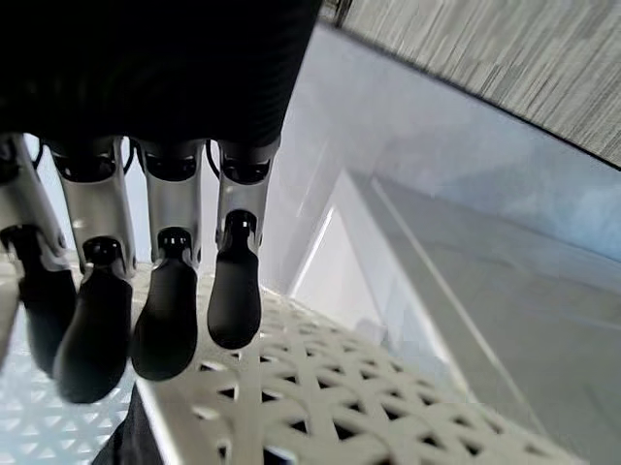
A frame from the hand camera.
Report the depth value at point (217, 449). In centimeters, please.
About 6.9 centimeters.
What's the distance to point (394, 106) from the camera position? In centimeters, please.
About 39.8 centimeters from the camera.
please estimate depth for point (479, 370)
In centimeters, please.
17.0 centimeters, roughly.
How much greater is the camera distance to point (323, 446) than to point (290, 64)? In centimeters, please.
Roughly 3.4 centimeters farther from the camera.
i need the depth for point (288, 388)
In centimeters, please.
11.2 centimeters or so.
